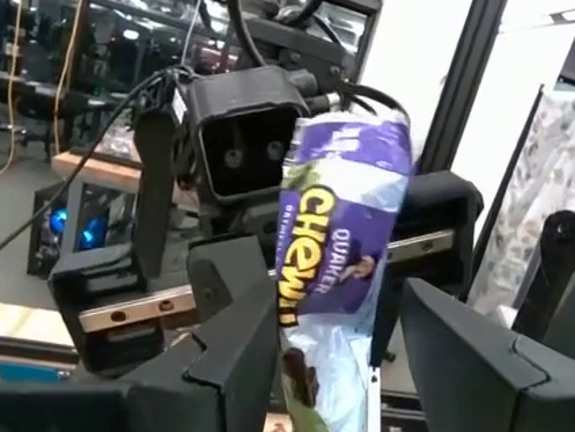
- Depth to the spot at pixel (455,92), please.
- 0.58 metres from the camera.
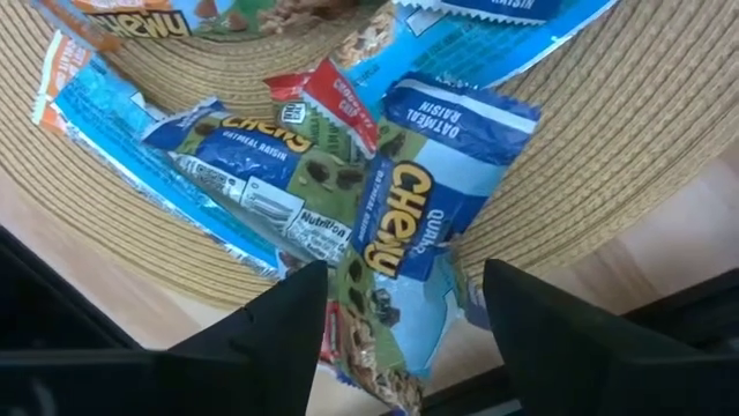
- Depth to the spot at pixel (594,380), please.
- 0.06 metres from the camera.
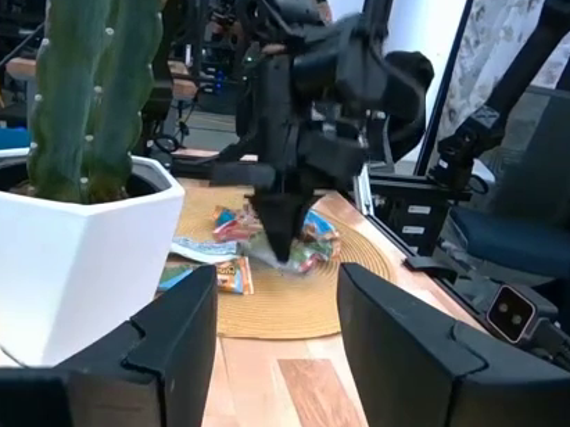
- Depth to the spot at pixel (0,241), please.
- 0.25 metres from the camera.
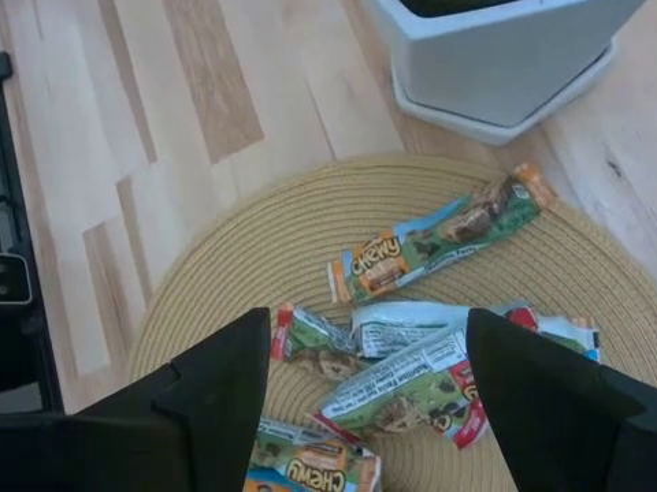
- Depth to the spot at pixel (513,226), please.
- 0.24 metres from the camera.
